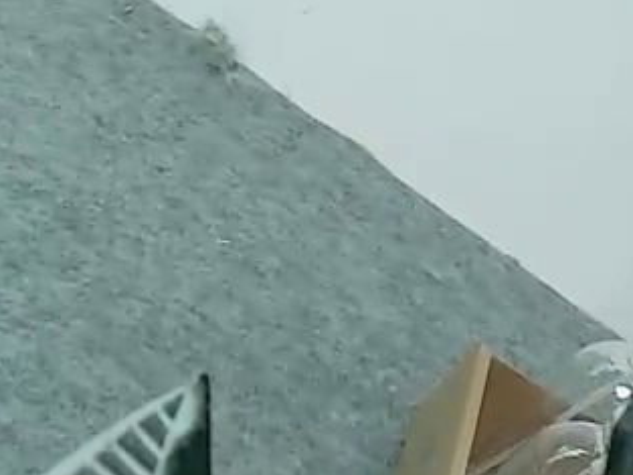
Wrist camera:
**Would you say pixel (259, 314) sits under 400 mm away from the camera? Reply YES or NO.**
YES

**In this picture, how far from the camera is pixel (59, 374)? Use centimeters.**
Roughly 27.8 cm.

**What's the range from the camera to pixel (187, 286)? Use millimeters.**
326 mm or so.

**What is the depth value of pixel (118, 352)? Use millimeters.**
I'd estimate 293 mm.

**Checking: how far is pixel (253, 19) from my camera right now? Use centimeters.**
That's 47.3 cm.

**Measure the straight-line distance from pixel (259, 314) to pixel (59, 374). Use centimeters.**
approx 8.0 cm

